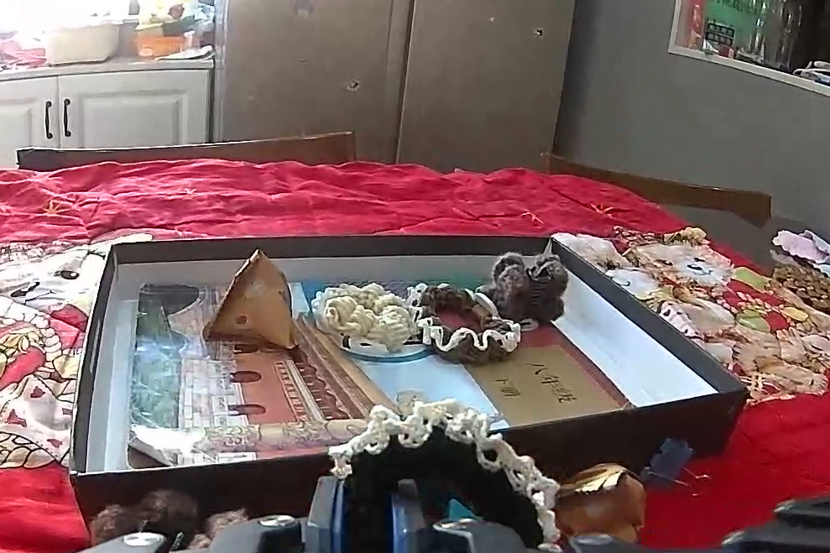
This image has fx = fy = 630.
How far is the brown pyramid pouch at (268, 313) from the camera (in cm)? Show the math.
Actual span ≈ 4.3 cm
Edge pixels: (227, 291), (297, 329)
Span in the image = sqrt((297 - 227)^2 + (329 - 291)^2) = 80 px
Depth = focal length * actual span / span in the image = 630 * 4.3 / 80 = 33.9 cm
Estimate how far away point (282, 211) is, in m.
0.549
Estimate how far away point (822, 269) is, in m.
0.665
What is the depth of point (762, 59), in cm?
105.4
